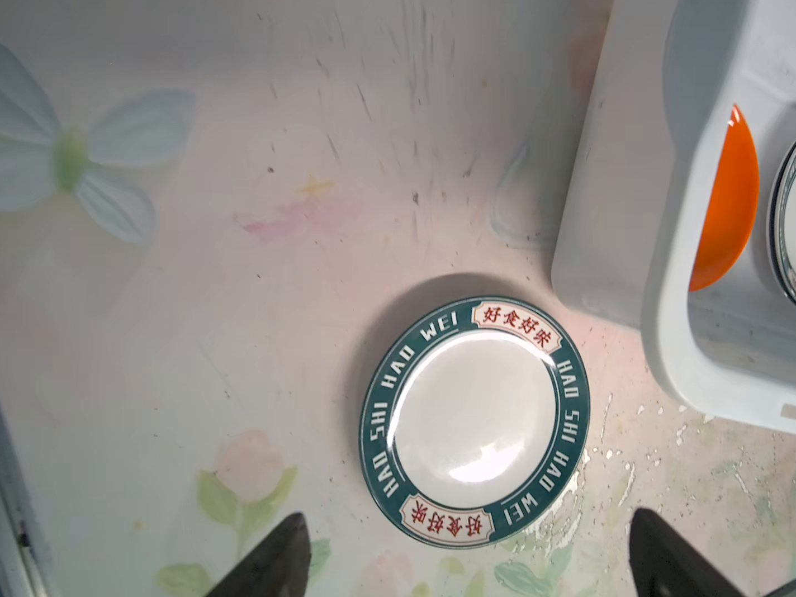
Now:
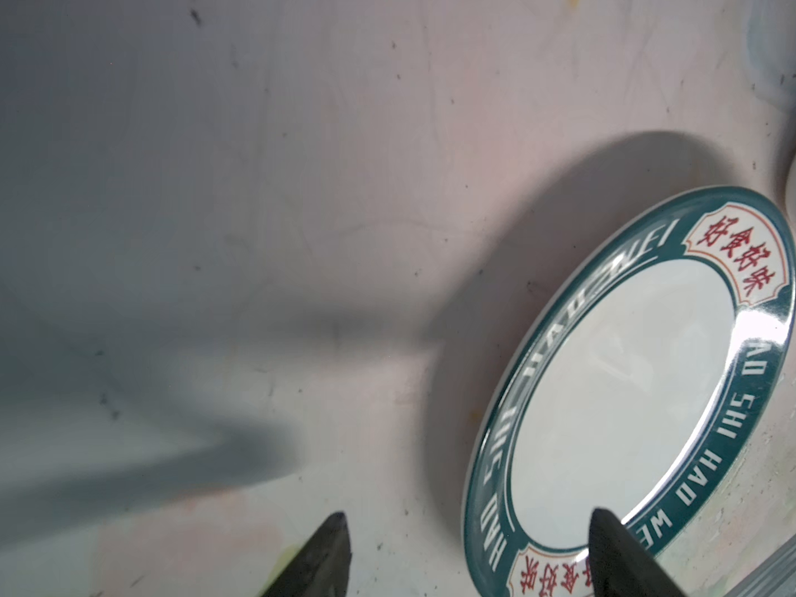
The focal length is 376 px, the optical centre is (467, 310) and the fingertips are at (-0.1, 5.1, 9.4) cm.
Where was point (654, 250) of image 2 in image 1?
[453, 326]
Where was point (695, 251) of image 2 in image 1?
[486, 325]
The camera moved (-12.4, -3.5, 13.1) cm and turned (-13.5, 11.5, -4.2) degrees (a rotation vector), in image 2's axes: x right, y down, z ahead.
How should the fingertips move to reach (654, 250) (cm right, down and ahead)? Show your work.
Same point in image 1: (453, 326)
Lens distortion: small
With the camera's turn undone = (453, 326) rotated by (13.5, -11.5, 4.2) degrees = (377, 231)
Shift in x = 377 − 654 = -277 px
Pixels from centre = 377 − 467 = -90 px
Depth = (focal length × move right − pixels from centre × move ahead) ÷ shift = (376 × (-12.4) − (-90) × 13.1) ÷ (-277) = (-4662.4 − (-1179)) ÷ (-277) = -3483.4 ÷ (-277) = 12.6 cm
Right of the camera = (x − centre x) × depth ÷ focal length = (654 − 467) × 12.6 ÷ 376 = 6.3 cm
Down from the camera = (y − centre y) × depth ÷ focal length = (250 − 310) × 12.6 ÷ 376 = -2.0 cm
Offset = (right, down, depth) − fingertips = (6.3, -2.0, 12.6) − (-0.1, 5.1, 9.4) = (6.4, -7.1, 3.2) cm
If I closed now, would that point be between the fingertips? no
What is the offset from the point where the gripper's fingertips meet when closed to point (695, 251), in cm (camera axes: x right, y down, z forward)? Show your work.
Same point in image 1: (486, 325)
Lens distortion: small
With the camera's turn undone = (486, 325) rotated by (13.5, -11.5, 4.2) degrees = (412, 233)
Shift in x = 412 − 695 = -283 px
Pixels from centre = 412 − 467 = -55 px
Depth = (focal length × move right − pixels from centre × move ahead) ÷ shift = (376 × (-12.4) − (-55) × 13.1) ÷ (-283) = (-4662.4 − (-720.5)) ÷ (-283) = -3941.9 ÷ (-283) = 13.9 cm
Right of the camera ≈ 8.5 cm
Down from the camera ≈ -2.0 cm
Offset = (right, down, depth) − fingertips = (8.5, -2.0, 13.9) − (-0.1, 5.1, 9.4) = (8.6, -7.1, 4.5) cm
If I closed now, would that point be between the fingertips? no
